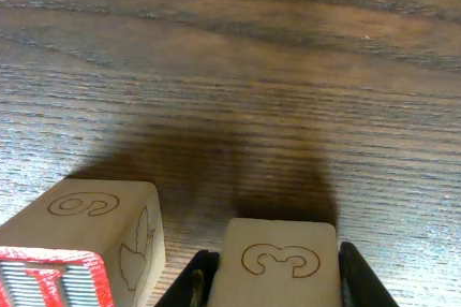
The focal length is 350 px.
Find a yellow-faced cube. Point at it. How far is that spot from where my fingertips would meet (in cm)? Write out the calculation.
Where the fingertips would meet: at (263, 268), depth ≈ 9.5 cm
Yellow-faced cube: at (274, 293), depth ≈ 7.7 cm
Ahead = object depth - fingertip depth = 7.7 - 9.5 = -1.8 cm
Right of the fingertips ≈ 0.3 cm
Down from the fingertips ≈ -0.1 cm
Distance = sqrt(ahead^2 + right^2 + down^2) = sqrt((-1.8)^2 + 0.3^2 + (-0.1)^2) = 1.8 cm
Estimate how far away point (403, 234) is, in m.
0.10
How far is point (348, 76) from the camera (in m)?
0.08
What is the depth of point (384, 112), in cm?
8.6
